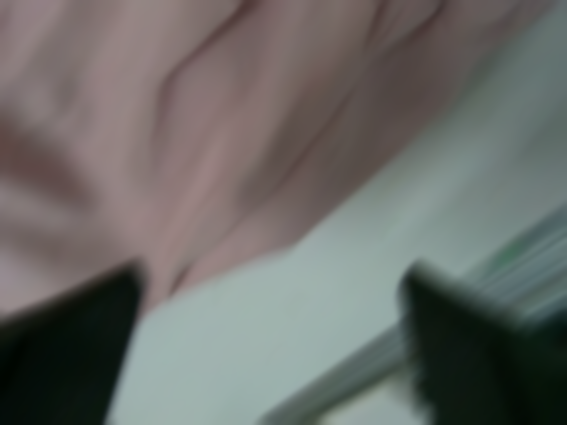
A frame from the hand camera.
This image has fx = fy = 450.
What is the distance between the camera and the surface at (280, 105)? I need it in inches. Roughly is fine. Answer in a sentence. Measured from the camera, the surface at (280, 105) is 6 in away.
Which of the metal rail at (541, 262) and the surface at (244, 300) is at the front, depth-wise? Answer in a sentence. Between the metal rail at (541, 262) and the surface at (244, 300), the one that comes first in depth is the metal rail at (541, 262).
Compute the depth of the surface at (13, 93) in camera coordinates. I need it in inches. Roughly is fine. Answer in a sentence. Measured from the camera, the surface at (13, 93) is 7 in away.
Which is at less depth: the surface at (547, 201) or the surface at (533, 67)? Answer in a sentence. The surface at (547, 201) and the surface at (533, 67) differ in depth, and the closer of them is the surface at (533, 67).
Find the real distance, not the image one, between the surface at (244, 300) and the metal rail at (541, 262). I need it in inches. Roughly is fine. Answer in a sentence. Measured in 3D, the distance from the surface at (244, 300) to the metal rail at (541, 262) is 7 in.
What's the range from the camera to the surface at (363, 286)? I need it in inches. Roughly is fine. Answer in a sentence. The surface at (363, 286) sits 10 in from the camera.
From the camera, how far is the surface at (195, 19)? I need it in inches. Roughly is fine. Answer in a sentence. The distance between the lens and the surface at (195, 19) is 5 in.
